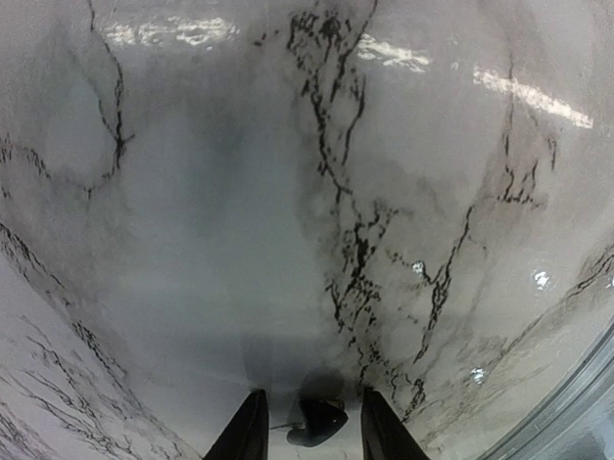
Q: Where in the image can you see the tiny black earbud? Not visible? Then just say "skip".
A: (317, 423)
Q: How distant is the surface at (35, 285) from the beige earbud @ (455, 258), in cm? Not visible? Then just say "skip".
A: skip
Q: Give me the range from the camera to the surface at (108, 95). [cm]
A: Approximately 4.7 cm.
